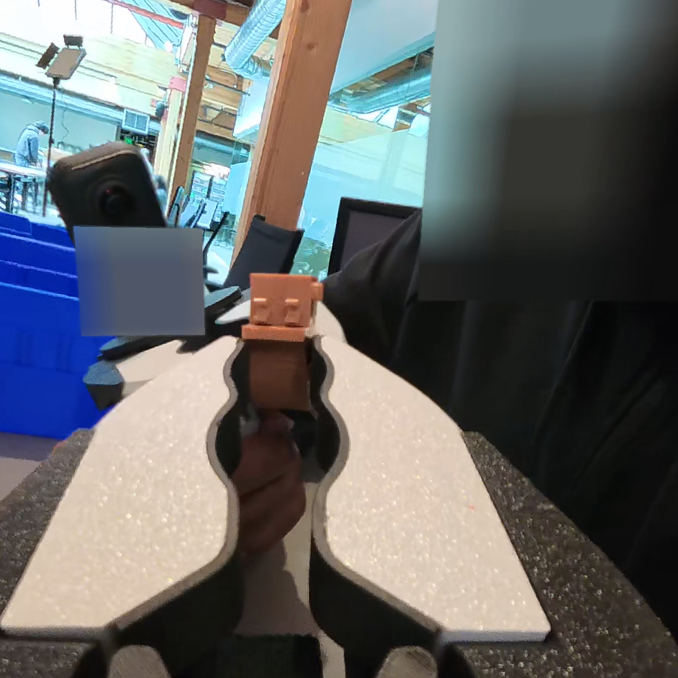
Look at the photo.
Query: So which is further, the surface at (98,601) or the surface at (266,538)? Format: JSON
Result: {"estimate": "surface at (266,538)"}
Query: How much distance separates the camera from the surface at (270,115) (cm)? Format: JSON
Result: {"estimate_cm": 179.3}
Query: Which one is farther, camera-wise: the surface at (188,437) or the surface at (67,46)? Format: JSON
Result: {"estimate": "surface at (67,46)"}
